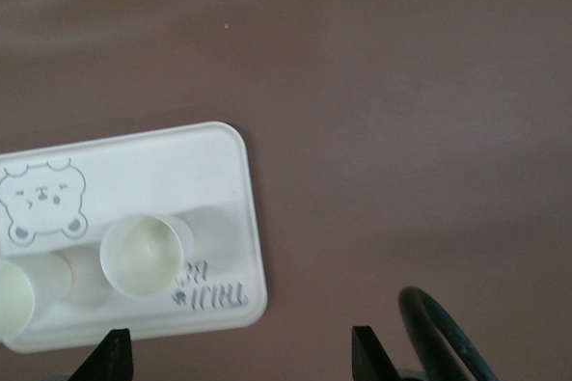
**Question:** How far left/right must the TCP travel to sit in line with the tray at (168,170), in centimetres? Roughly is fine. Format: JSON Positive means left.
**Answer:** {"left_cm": 9}

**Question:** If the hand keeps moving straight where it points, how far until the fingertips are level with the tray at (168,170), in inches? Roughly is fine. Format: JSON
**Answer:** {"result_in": 10}

